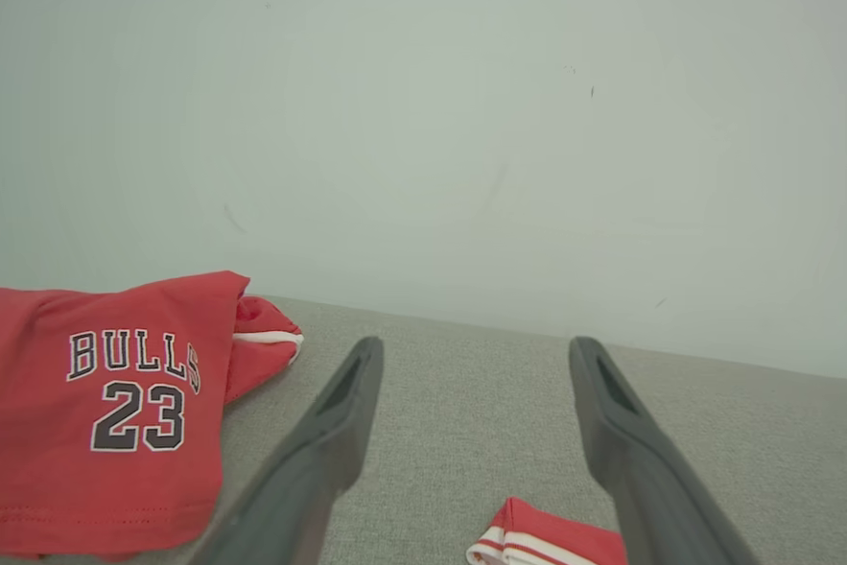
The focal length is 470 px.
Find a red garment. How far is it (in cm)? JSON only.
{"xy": [42, 396], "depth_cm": 18.8}
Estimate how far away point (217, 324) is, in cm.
26.9
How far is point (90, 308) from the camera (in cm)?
22.0
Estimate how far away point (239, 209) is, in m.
0.58
